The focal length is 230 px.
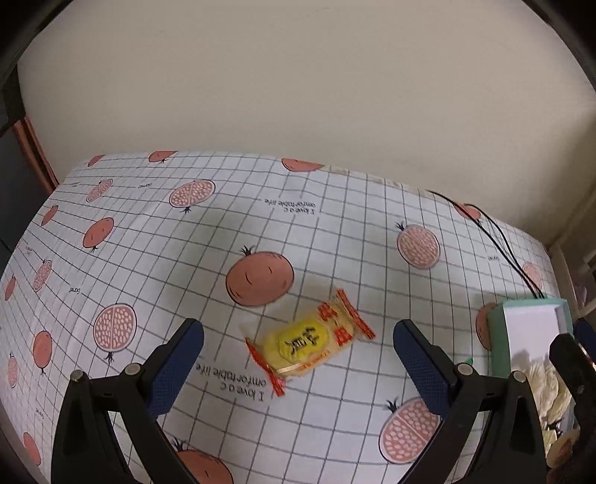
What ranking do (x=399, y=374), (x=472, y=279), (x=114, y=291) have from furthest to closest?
(x=472, y=279), (x=114, y=291), (x=399, y=374)

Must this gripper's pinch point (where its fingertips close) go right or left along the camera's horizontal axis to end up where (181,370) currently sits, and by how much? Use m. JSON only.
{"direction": "left", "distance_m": 0.048}

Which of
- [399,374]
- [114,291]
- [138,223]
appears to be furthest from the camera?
[138,223]

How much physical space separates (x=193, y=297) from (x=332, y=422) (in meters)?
0.172

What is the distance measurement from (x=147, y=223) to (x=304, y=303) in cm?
23.5

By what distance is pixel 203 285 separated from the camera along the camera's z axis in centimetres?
21.6

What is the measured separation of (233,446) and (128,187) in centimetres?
41.0

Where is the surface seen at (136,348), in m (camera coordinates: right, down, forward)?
(-0.159, 0.091, 0.173)

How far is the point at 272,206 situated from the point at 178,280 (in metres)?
0.142

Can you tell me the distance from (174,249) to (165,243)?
1.9 cm

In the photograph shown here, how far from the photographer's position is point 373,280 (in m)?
0.225

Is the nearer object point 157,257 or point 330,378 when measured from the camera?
point 330,378

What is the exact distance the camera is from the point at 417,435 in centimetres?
13.6

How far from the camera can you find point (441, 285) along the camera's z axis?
0.221 m

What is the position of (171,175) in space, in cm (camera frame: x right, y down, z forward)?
(-20.8, -13.3, 32.1)

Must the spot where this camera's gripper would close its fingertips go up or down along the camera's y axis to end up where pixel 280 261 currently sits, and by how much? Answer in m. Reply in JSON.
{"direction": "up", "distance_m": 0.029}

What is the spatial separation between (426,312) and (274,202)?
0.721 feet

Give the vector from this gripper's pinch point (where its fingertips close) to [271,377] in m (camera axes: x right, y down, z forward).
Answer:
(-0.019, 0.057, 0.026)

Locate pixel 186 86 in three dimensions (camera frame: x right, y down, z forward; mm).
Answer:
(-195, -300, 286)

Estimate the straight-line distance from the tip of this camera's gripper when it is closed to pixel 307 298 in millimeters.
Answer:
83

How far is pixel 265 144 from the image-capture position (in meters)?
0.360

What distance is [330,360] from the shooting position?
18.0 centimetres

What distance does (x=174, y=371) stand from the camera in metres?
0.072

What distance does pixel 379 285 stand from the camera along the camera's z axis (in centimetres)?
22.2

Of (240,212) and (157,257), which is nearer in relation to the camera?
(157,257)

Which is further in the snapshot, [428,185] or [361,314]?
[428,185]

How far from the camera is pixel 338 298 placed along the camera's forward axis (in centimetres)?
19.5
